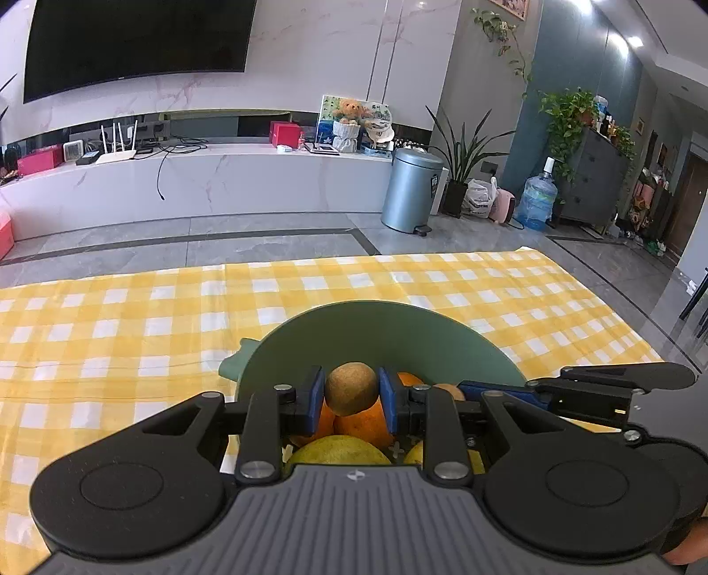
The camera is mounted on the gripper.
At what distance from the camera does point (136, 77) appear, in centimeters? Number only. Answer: 102.2
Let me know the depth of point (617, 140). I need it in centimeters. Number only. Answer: 227.1
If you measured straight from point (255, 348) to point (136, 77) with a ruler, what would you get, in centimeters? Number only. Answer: 163.8
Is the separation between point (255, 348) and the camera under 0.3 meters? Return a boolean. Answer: True
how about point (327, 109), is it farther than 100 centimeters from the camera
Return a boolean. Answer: True
